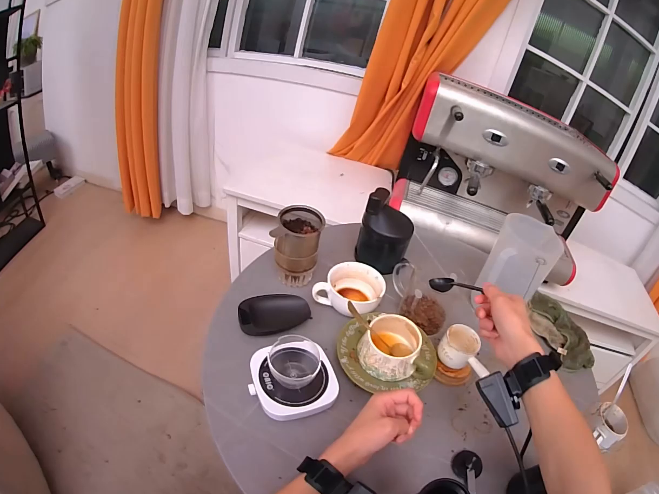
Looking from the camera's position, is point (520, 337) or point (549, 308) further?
point (549, 308)

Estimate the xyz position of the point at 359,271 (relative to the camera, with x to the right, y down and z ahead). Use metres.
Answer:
(0.056, 0.047, 0.624)

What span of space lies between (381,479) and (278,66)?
1566 millimetres

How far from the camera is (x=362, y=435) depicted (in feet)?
1.079

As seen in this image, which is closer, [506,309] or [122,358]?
[506,309]

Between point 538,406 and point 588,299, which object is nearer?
point 538,406

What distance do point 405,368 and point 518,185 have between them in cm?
81.1

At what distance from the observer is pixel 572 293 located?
939 millimetres

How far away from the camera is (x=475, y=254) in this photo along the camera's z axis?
0.832 meters

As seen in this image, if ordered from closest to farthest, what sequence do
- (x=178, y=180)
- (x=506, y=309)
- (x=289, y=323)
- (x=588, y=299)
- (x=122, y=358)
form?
1. (x=506, y=309)
2. (x=289, y=323)
3. (x=588, y=299)
4. (x=122, y=358)
5. (x=178, y=180)

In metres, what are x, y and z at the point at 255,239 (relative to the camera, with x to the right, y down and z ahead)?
(-0.275, -0.031, 1.222)

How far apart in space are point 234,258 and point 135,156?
2.742 feet

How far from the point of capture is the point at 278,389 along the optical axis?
0.447 meters

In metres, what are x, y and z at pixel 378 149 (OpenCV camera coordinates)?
(0.194, -0.407, 1.338)

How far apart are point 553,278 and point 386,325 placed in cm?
74.9

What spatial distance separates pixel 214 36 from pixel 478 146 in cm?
135.0

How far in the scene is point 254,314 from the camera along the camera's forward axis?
1.734 feet

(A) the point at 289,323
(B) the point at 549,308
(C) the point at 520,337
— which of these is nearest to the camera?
(C) the point at 520,337

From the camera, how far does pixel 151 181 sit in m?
1.540

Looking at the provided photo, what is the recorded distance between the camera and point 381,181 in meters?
1.264

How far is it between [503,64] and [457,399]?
1.260 meters

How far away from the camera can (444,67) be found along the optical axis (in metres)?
1.068

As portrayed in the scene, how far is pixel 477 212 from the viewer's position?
3.189ft
